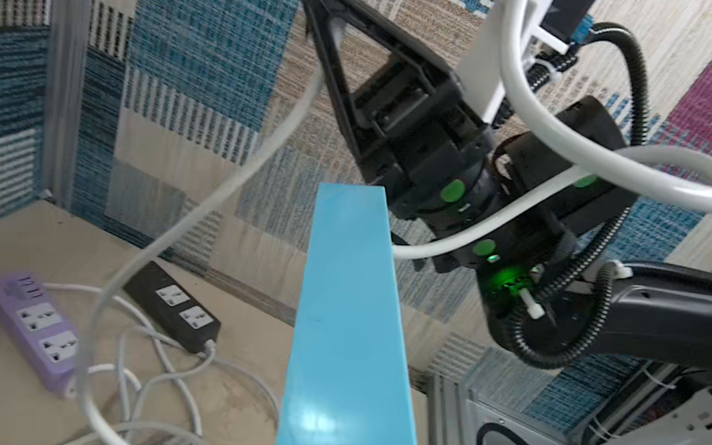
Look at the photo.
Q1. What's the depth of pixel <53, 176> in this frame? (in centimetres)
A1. 70.4

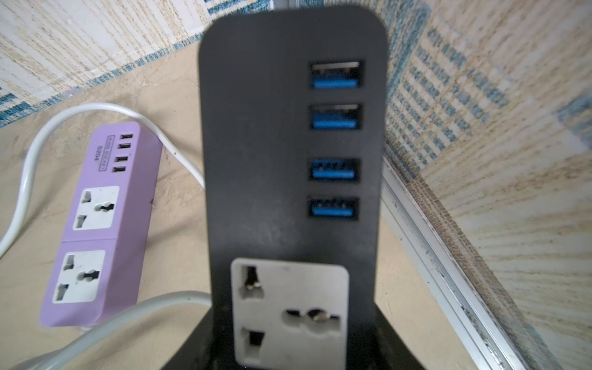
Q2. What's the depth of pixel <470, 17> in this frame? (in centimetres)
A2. 11.5

